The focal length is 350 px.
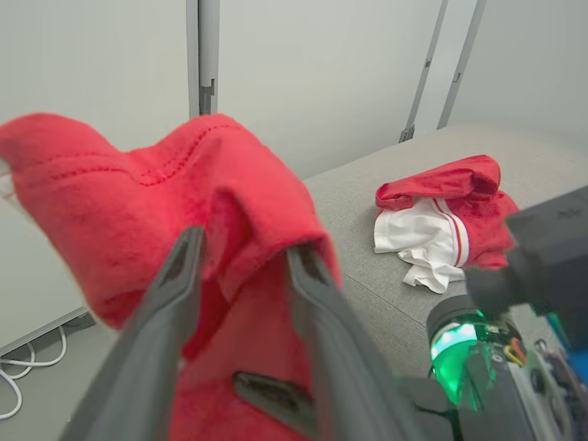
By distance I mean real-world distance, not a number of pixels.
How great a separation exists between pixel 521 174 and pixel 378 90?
1.964ft

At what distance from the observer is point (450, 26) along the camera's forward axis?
129.2cm

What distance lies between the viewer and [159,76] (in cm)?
61.1

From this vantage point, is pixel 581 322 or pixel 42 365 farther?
pixel 42 365

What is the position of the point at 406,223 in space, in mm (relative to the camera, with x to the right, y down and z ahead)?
(148, 3, 480)

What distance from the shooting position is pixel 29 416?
56.8 cm

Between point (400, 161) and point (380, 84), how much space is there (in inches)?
21.55

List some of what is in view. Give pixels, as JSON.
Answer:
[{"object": "fabric", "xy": [118, 198]}]

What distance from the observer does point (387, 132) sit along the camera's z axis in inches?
55.96

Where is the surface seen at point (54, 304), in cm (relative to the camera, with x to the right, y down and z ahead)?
(-46.9, 16.7, 63.5)

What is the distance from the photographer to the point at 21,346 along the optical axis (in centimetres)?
67.0

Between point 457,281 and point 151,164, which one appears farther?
point 457,281

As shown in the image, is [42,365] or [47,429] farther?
[42,365]

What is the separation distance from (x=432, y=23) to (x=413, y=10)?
0.560 ft

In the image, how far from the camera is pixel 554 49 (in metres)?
1.132

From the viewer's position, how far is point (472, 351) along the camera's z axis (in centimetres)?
16.4

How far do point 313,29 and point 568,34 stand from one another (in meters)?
0.824

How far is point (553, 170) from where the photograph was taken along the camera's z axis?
82.0 cm
